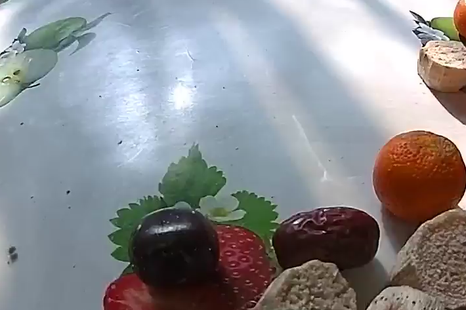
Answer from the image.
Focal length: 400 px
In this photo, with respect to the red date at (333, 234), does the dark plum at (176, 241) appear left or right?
Left.
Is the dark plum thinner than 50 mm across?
Yes.
